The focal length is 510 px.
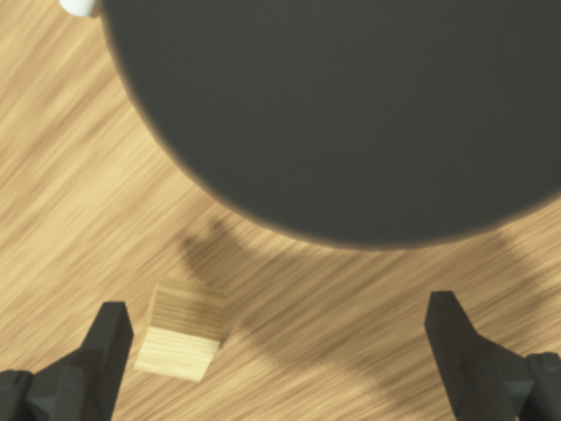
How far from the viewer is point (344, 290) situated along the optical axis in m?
0.256

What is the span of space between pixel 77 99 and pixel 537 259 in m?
0.221

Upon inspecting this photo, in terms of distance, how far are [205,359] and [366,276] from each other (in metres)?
0.087

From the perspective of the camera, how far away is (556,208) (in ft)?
0.754

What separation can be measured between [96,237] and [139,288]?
0.036m

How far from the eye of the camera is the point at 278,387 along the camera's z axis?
11.98 inches

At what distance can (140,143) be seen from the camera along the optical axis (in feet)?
0.657

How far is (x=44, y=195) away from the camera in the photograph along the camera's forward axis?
21.3 cm

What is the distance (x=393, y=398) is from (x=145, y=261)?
0.596ft

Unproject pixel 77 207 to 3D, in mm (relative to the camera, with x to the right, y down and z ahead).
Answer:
(-87, -1, 218)

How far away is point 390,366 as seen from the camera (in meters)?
0.297

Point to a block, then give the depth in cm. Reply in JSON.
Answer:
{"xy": [180, 329], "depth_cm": 22.3}

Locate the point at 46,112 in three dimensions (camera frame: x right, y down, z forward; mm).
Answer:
(-88, -37, 191)

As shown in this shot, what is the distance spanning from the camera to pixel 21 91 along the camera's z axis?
0.608ft

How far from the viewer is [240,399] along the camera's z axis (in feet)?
1.017
